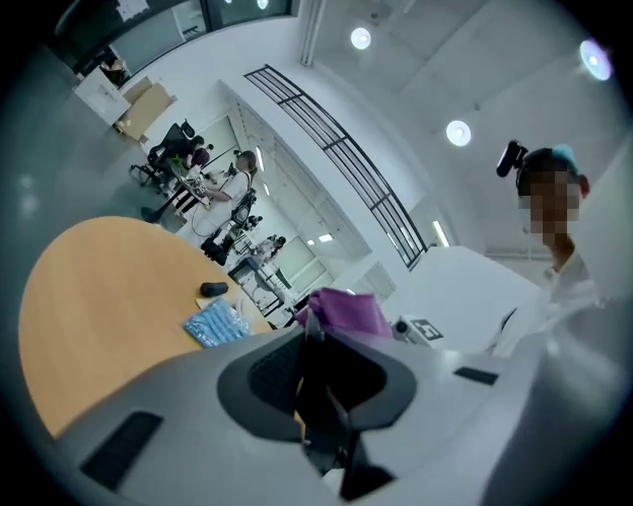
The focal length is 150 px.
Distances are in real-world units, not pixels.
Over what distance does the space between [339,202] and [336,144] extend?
1.53 metres

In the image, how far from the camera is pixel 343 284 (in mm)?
2821

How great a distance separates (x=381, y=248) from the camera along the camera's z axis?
2.98m

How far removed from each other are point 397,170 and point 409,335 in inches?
178.94

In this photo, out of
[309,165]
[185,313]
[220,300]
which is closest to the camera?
[185,313]

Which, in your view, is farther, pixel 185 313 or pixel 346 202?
pixel 346 202

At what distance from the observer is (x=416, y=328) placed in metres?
0.23

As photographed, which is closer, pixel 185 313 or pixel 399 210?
pixel 185 313

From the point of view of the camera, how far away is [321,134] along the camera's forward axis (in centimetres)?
298.0

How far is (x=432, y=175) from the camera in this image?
3.42 m

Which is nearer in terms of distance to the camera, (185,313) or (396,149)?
(185,313)

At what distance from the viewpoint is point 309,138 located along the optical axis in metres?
2.70

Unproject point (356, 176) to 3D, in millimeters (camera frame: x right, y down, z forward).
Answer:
(904, -1712, 3166)

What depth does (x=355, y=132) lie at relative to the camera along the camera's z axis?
10.773ft

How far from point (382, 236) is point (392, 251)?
38.7cm

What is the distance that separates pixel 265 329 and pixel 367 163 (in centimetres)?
382.1

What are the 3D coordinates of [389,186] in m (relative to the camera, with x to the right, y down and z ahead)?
(1.726, -1.591, 3.267)

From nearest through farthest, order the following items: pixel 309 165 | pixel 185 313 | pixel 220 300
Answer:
pixel 185 313
pixel 220 300
pixel 309 165

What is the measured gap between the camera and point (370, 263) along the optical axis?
2.93 meters

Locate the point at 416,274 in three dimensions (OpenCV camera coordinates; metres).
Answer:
(2.180, 0.467, 2.986)

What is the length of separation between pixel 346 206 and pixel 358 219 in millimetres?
349

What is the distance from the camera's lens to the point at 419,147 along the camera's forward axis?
3217mm

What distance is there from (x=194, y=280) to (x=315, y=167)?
284.8 cm
